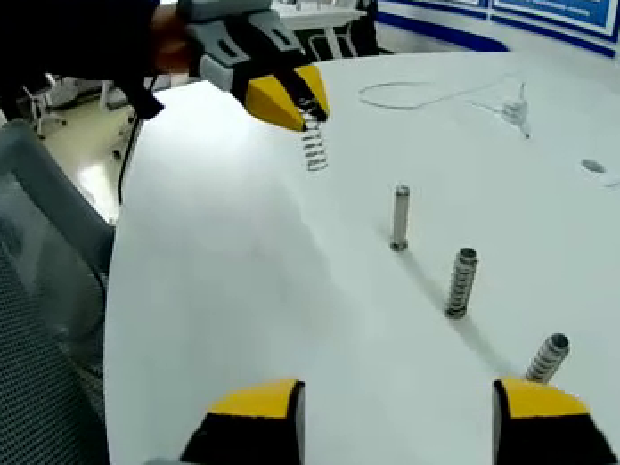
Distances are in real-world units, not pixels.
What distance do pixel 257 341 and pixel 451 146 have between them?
0.361m

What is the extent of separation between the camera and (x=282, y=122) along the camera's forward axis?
0.244 m

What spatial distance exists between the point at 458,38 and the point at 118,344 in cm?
342.3

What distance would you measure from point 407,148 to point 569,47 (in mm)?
2252

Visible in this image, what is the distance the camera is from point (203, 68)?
0.833ft

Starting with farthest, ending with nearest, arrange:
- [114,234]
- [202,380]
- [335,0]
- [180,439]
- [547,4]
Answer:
[335,0] > [547,4] > [114,234] > [202,380] > [180,439]

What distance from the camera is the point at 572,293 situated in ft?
0.811

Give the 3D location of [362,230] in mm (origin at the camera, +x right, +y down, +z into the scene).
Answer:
(48, -2, 341)

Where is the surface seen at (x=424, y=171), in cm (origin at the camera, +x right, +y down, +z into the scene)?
(13.2, -7.0, 41.6)

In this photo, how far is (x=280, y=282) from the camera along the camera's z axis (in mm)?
298

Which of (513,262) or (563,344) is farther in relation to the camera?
(513,262)

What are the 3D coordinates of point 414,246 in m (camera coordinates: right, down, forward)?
(0.090, 0.013, 0.317)

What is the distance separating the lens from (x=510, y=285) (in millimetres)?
266

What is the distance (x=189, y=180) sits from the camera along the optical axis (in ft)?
1.446

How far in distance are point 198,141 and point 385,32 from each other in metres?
4.182

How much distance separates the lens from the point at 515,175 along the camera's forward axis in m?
0.396

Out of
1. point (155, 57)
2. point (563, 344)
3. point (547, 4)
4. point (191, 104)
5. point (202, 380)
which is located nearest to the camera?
point (563, 344)

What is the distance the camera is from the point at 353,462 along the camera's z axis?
180 millimetres

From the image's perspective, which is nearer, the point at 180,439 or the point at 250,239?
the point at 180,439

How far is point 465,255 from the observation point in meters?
0.223

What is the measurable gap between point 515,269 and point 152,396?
0.296 meters

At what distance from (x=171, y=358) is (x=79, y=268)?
15.7 centimetres

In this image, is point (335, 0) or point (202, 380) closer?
point (202, 380)
